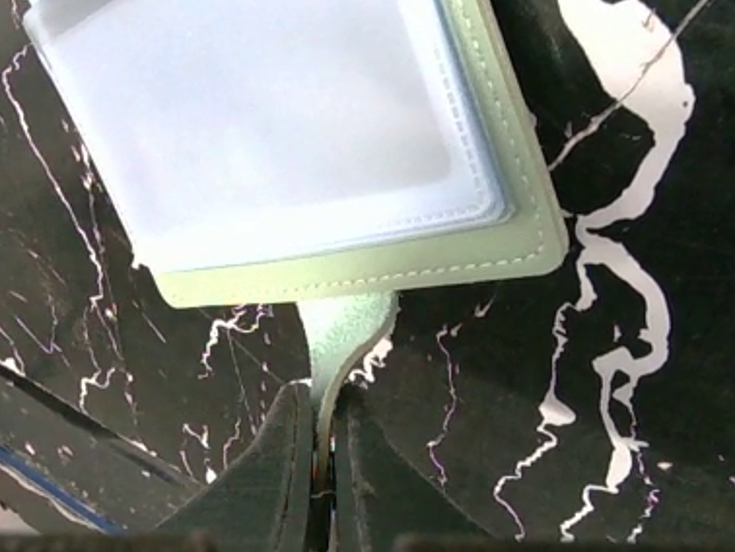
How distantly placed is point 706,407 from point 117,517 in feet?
0.865

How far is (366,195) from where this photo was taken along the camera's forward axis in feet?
0.419

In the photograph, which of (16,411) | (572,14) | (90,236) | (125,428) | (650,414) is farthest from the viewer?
(16,411)

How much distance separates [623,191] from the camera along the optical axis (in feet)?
0.390

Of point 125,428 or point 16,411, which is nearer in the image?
point 125,428

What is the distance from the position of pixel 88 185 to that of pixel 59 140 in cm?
1.3

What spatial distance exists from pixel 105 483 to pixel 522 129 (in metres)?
0.258

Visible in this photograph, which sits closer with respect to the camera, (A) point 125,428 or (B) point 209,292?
(B) point 209,292

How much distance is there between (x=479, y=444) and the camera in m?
0.167

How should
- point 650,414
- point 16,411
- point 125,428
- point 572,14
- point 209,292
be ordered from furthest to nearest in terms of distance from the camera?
point 16,411 > point 125,428 > point 209,292 > point 650,414 > point 572,14

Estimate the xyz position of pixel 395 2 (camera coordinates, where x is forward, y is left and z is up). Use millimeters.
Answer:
(109, -4, 38)

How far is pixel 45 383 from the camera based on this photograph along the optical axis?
0.909 feet

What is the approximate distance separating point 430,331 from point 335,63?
6.1 cm

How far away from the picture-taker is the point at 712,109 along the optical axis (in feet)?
0.348

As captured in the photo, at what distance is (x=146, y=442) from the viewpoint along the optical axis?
256 mm

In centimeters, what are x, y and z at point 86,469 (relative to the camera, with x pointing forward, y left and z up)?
(31.0, 11.7, -8.1)

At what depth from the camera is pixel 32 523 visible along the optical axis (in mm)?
381

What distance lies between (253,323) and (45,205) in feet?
0.241

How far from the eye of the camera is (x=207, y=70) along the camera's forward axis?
133 millimetres

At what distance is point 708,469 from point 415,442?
0.065m

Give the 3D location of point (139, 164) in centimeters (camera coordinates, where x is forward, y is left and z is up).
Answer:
(15.8, 4.8, 2.3)

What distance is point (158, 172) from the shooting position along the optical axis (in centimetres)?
15.6
